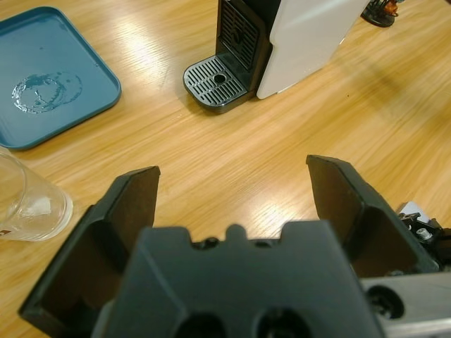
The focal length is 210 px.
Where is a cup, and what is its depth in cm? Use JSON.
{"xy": [36, 209], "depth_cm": 18.7}
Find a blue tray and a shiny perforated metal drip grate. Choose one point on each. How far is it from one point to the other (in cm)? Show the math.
Blue tray: pixel (57, 84), depth: about 29.4 cm
Shiny perforated metal drip grate: pixel (208, 80), depth: about 31.3 cm
Gap across the image: about 21.5 cm
Depth gap = 31.3 - 29.4 = 1.9 cm
Total distance = sqrt(gap across the image^2 + depth gap^2) = sqrt(21.5^2 + 1.9^2) = 21.6 cm
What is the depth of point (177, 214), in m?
0.265
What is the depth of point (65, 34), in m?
0.323
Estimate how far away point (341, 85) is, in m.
0.395
